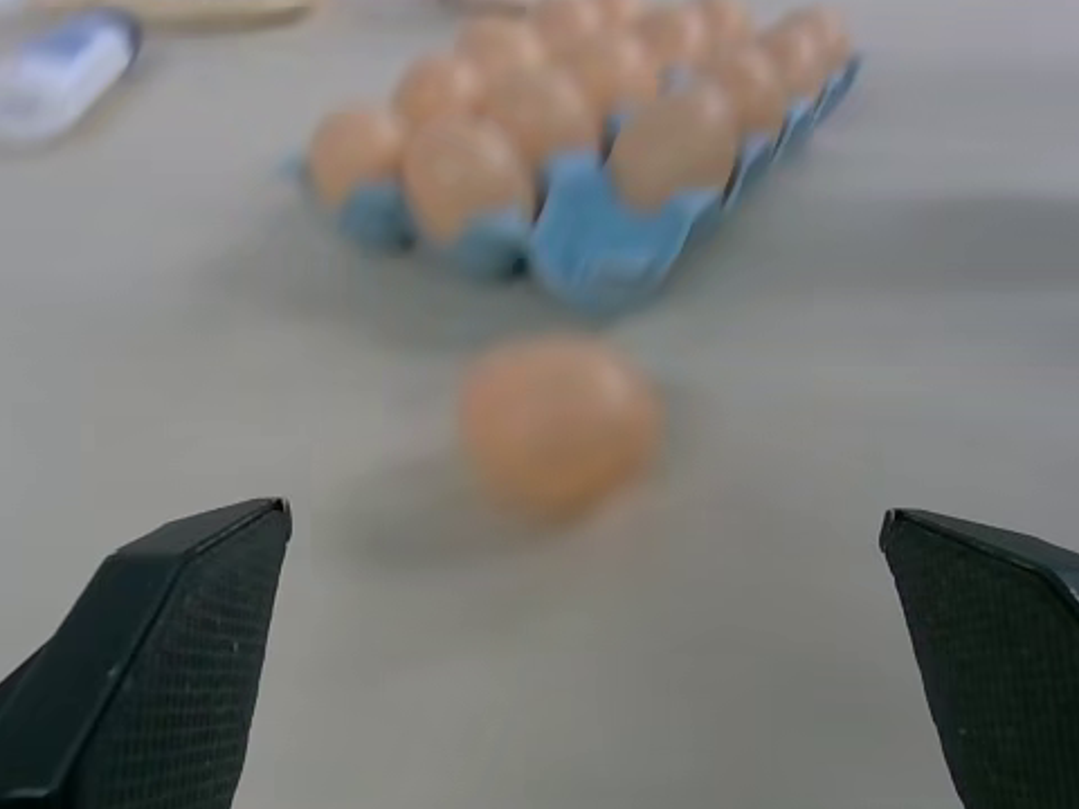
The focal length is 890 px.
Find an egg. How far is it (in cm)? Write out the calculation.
Pixel: (464, 171)
Edges: (405, 194), (520, 155)
Span in the image = sqrt((520 - 405)^2 + (194 - 155)^2) = 121 px
Actual span ≈ 3.9 cm
Depth = focal length * actual span / span in the image = 890 * 3.9 / 121 = 28.7 cm
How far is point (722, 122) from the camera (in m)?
0.28
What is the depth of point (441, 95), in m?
0.29
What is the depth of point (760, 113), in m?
0.32
